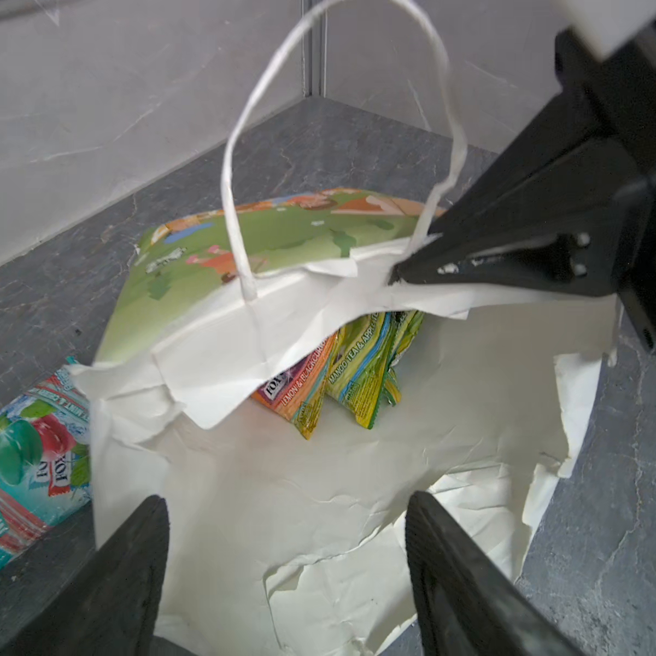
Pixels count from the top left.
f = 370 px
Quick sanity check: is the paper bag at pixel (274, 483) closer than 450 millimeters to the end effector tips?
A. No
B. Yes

B

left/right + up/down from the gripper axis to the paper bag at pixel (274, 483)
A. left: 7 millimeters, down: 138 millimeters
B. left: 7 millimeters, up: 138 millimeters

A

